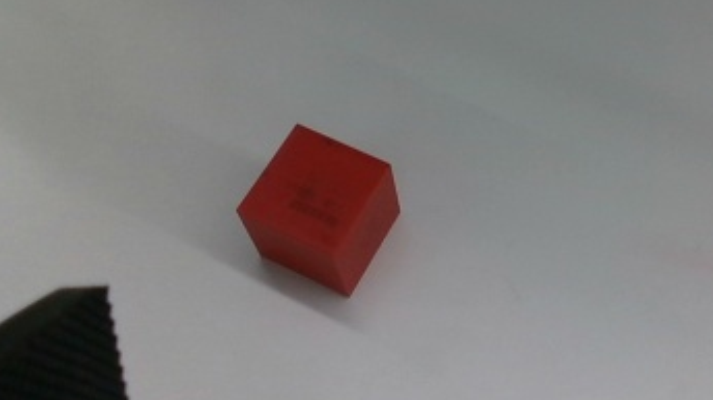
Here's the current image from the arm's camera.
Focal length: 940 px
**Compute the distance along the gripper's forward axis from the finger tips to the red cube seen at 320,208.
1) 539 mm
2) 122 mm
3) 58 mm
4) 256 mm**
4

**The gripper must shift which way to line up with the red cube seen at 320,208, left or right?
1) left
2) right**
1

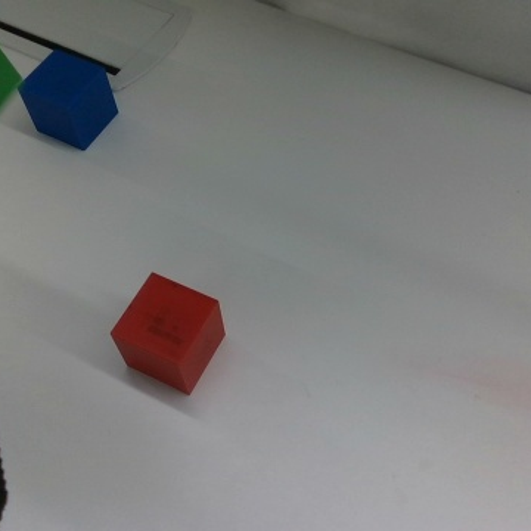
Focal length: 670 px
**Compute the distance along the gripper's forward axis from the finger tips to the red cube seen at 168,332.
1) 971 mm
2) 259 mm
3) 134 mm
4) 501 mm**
2

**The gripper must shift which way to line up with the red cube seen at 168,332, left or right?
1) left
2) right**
1

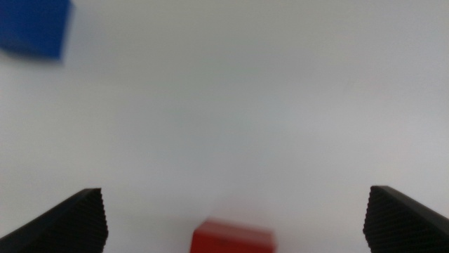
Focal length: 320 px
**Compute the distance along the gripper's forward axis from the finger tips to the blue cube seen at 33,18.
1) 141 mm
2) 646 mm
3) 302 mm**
1

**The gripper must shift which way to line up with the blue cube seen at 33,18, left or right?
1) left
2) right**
1

